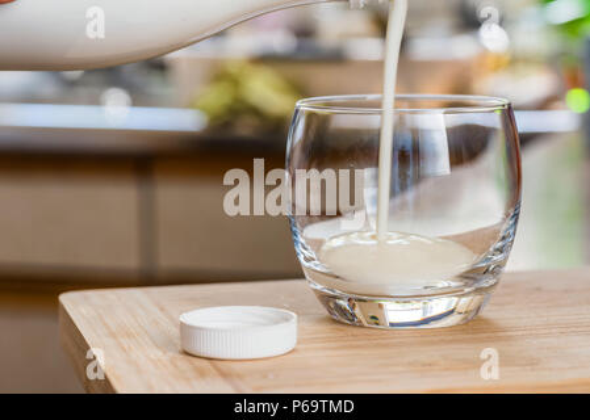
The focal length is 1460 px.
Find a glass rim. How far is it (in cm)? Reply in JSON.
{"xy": [348, 109], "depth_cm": 53.8}
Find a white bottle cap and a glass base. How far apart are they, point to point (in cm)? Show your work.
White bottle cap: pixel (238, 332), depth ≈ 50.3 cm
Glass base: pixel (404, 309), depth ≈ 54.1 cm
Difference in the image plane ≈ 6.0 cm
Depth difference = 54.1 − 50.3 = 3.8 cm
Straight-line distance = √(difference in the image plane² + depth difference²) = √(6.0² + 3.8²) = 7.1 cm
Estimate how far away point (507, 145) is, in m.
0.55
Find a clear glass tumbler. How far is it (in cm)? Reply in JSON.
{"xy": [421, 210], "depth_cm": 53.4}
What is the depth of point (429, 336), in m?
0.54
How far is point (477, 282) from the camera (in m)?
0.54
